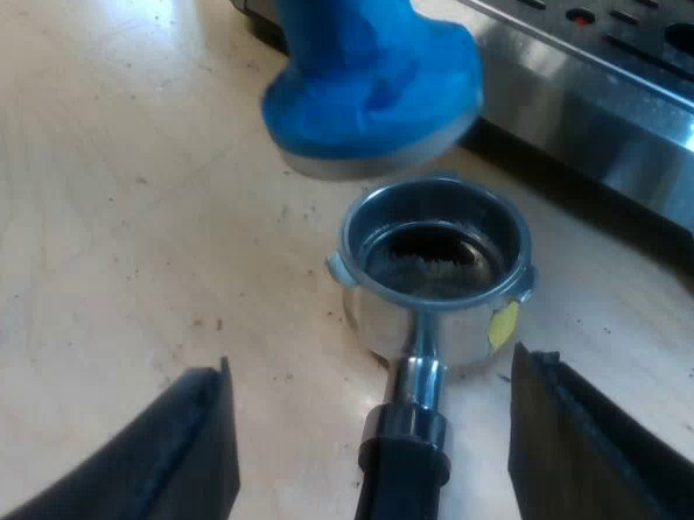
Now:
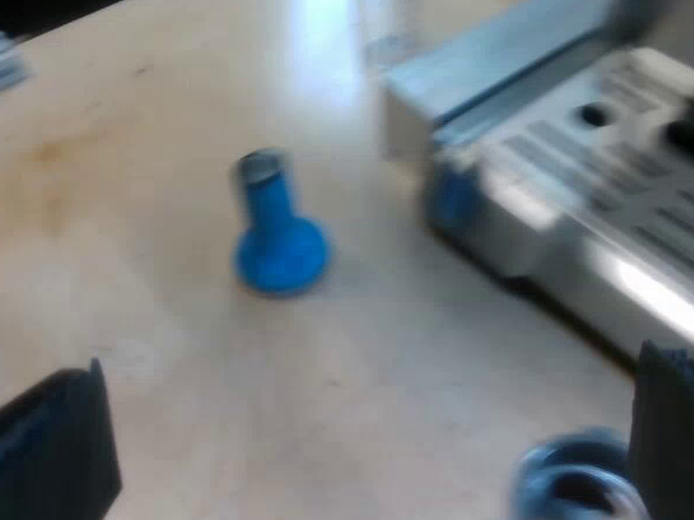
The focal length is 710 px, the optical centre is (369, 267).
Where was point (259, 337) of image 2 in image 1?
[40, 141]
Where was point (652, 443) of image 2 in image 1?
on the gripper
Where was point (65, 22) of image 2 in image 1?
out of view
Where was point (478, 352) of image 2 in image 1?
hidden
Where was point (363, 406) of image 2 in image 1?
[171, 200]
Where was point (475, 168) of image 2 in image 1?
out of view
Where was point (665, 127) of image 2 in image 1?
out of view
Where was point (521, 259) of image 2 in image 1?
hidden
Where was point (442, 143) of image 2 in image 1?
out of view
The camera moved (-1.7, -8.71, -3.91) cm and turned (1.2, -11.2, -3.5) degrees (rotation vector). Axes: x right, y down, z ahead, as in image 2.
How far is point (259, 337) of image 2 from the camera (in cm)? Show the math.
Same point in image 1: (40, 141)
Lens distortion: small
Corrected for the turn = (40, 141) rotated by (-1.2, 11.2, 3.5) degrees = (204, 150)
Disparity in y = 150 - 337 = -187 px
Pixels from centre = 150 - 267 = -117 px
Depth = (focal length × move down - pixels from centre × move ahead) / disparity = (710 × (-8.71) - (-117) × (-3.91)) / (-187) = (-6184.1 - 457.47) / (-187) = -6641.57 / (-187) = 35.5 cm
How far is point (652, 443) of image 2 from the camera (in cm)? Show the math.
Same point in image 1: it moves with the camera, so can't triangulate
Depth ≈ 10.1 cm
